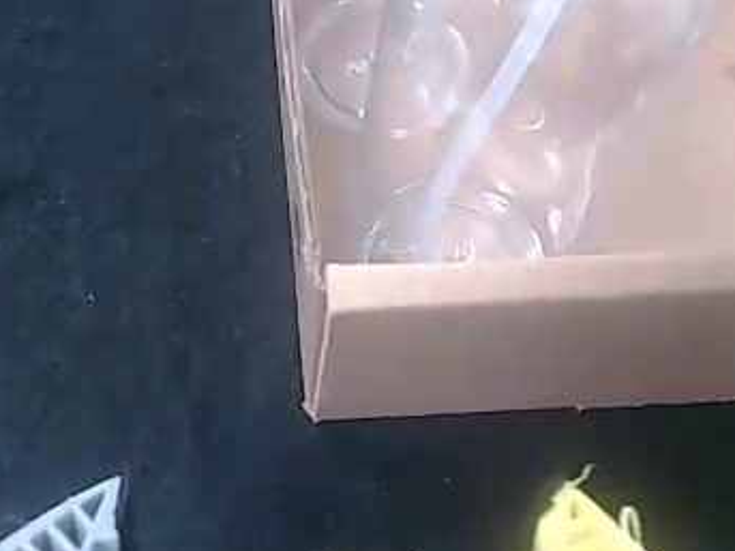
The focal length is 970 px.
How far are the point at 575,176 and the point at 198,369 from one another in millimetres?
90

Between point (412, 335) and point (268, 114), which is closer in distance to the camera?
point (412, 335)

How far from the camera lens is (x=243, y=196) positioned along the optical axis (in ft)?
0.661

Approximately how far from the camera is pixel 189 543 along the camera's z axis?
168 mm

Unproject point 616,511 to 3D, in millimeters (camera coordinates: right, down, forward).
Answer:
(44, 42, 180)

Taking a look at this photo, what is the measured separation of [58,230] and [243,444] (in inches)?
2.32

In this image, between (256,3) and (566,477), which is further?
(256,3)

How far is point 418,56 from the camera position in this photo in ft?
0.724

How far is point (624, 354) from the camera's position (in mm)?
163

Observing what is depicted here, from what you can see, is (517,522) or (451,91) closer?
(517,522)

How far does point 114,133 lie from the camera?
8.07 inches

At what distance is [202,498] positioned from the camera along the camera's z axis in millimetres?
172

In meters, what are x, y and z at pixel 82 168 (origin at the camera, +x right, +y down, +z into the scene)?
(-0.060, -0.023, 0.200)

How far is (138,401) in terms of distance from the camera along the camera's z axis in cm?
17.9

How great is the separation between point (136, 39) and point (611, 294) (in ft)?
0.419

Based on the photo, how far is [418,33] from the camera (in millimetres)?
221

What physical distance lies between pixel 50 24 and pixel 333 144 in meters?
0.070

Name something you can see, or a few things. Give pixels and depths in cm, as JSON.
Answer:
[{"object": "cardboard box", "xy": [596, 329], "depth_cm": 14.9}]
